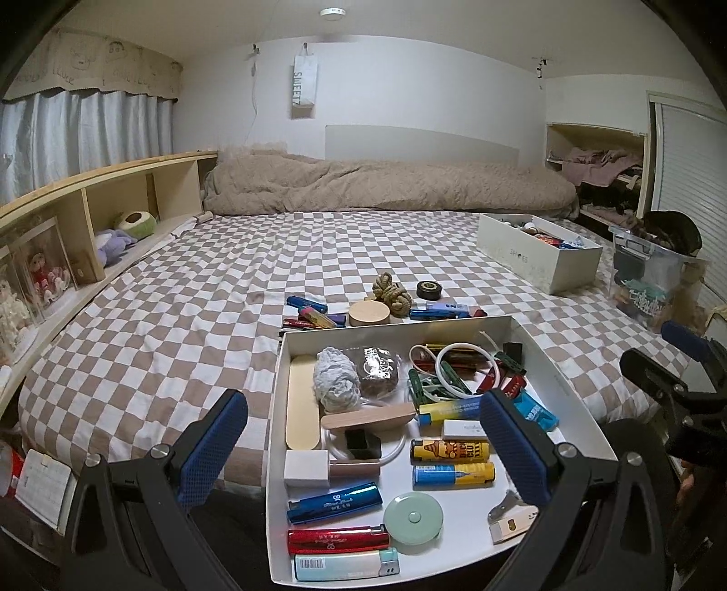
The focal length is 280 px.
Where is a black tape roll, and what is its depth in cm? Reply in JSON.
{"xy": [430, 289], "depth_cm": 51.7}
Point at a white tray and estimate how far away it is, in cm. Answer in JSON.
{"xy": [586, 423], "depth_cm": 21.0}
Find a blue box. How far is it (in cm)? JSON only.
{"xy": [448, 312], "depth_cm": 46.0}
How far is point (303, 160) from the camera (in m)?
1.178
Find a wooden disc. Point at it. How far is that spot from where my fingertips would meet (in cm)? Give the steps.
Where the fingertips would meet: pixel (360, 384), depth ≈ 13.1 cm
Wooden disc: pixel (369, 313), depth ≈ 45.1 cm
Ahead = object depth − fingertip depth = 45.1 − 13.1 = 32.0 cm
Right of the fingertips ≈ 1.5 cm
Down from the fingertips ≈ -3.2 cm
Straight-line distance = √(ahead² + right² + down²) = √(32.0² + 1.5² + (-3.2)²) = 32.2 cm
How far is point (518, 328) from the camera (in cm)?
34.7
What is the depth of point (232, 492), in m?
0.197
